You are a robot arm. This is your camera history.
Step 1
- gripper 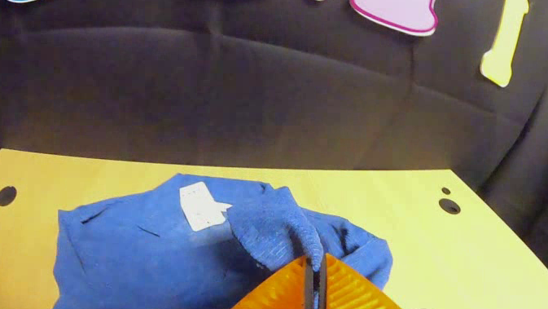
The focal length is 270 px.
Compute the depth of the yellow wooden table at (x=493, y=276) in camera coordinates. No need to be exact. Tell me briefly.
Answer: 26 cm or so.
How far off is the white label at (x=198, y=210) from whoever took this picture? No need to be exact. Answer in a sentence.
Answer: The white label at (x=198, y=210) sits about 37 cm away.
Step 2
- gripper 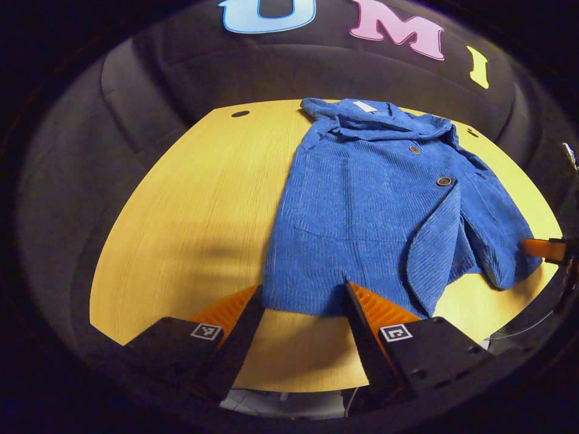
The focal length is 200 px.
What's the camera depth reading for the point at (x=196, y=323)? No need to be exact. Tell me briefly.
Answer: About 8 cm.
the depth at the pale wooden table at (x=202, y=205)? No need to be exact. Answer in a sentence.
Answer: The pale wooden table at (x=202, y=205) sits about 23 cm away.
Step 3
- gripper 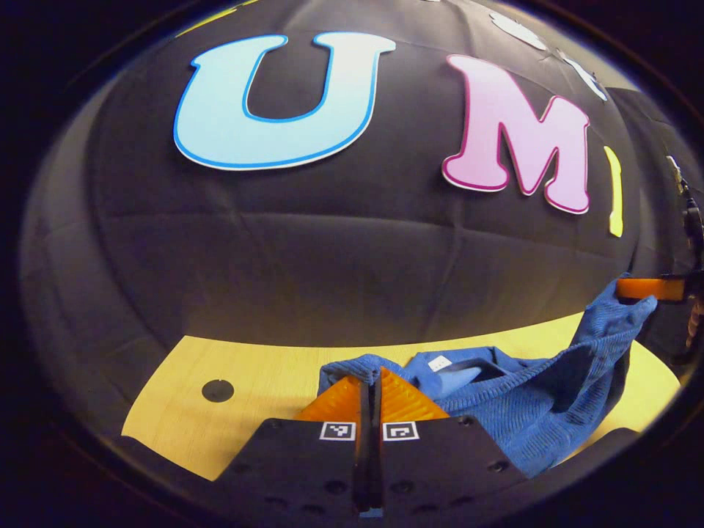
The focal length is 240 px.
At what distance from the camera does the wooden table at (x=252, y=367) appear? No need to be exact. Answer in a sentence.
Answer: I'd estimate 36 cm.
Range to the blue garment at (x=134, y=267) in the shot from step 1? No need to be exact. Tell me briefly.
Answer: About 26 cm.
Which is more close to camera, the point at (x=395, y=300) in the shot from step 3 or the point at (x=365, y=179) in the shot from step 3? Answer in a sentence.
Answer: The nearer one is the point at (x=365, y=179) in the shot from step 3.
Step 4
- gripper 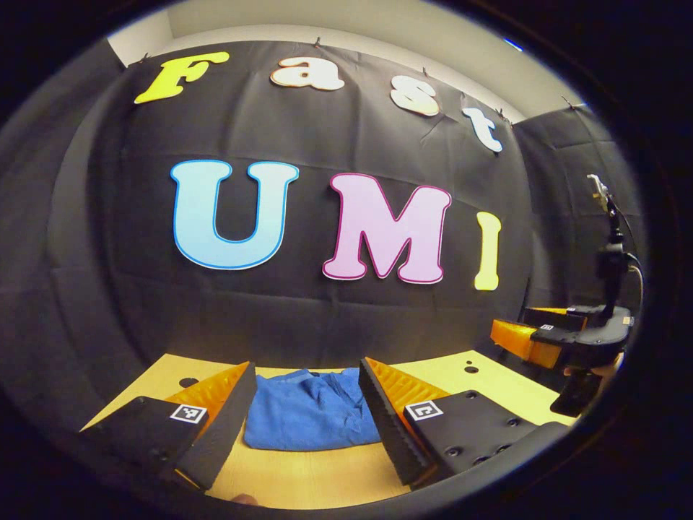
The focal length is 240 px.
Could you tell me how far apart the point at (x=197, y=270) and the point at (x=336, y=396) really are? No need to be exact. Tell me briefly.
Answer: About 50 cm.
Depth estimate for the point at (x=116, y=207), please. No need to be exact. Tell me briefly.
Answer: Roughly 38 cm from the viewpoint.
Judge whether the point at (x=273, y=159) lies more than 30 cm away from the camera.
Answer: yes
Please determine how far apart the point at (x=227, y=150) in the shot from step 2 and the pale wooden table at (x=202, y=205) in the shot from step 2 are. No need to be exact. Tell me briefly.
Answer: Roughly 15 cm in a straight line.
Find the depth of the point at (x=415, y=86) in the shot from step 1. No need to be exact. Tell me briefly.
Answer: Looks like 40 cm.
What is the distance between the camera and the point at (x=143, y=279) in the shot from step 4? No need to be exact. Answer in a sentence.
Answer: It's about 44 cm away.
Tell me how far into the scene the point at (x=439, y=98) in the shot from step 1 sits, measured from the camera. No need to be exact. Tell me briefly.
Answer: Around 42 cm.
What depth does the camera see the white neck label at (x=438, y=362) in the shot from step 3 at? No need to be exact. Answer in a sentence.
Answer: The white neck label at (x=438, y=362) in the shot from step 3 sits about 35 cm away.
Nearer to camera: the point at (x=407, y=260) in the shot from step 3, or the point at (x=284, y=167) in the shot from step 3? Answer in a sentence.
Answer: The point at (x=284, y=167) in the shot from step 3 sits closer.
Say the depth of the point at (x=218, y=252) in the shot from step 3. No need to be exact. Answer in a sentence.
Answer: It's about 31 cm away.
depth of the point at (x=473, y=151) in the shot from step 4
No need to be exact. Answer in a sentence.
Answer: It's 76 cm away.
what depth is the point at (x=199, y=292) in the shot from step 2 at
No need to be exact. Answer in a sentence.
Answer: The point at (x=199, y=292) in the shot from step 2 sits about 16 cm away.
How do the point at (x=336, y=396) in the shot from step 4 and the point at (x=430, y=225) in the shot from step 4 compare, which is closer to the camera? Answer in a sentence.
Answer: The point at (x=336, y=396) in the shot from step 4 is closer.
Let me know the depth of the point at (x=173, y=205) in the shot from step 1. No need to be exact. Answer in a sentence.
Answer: I'd estimate 37 cm.
